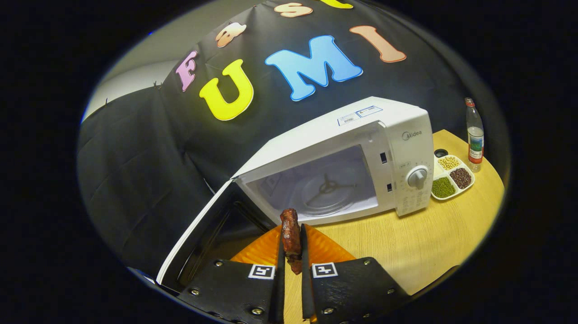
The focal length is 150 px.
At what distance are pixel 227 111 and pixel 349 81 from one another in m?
0.582

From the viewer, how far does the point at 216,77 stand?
54.9 cm

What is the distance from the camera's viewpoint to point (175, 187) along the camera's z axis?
70.0 centimetres

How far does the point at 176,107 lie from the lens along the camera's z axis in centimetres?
68.2

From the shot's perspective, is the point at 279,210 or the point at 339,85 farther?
the point at 339,85

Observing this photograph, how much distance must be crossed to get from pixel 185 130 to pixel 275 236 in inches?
38.29

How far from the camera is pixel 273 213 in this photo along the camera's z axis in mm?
360

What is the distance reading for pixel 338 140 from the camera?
19.6 centimetres

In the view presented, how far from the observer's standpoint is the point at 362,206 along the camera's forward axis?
0.290 meters

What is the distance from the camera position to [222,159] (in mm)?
777

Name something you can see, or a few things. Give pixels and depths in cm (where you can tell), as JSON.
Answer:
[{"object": "wooden table", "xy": [406, 242]}, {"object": "clear bottle", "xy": [474, 135]}, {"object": "white microwave", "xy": [356, 149]}, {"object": "white divided tray", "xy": [452, 177]}, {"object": "orange plate", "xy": [321, 249], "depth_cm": 9.1}, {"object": "glass turntable", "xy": [323, 190]}]

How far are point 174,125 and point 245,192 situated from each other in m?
0.934

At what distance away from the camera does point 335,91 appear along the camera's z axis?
502mm

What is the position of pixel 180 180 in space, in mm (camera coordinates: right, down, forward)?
(-718, 97, 747)

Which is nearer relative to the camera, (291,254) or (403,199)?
(291,254)

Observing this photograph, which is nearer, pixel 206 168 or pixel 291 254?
pixel 291 254

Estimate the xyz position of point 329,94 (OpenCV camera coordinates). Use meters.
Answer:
(0.149, -0.343, 0.515)

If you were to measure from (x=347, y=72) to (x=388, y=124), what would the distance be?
1.637 ft
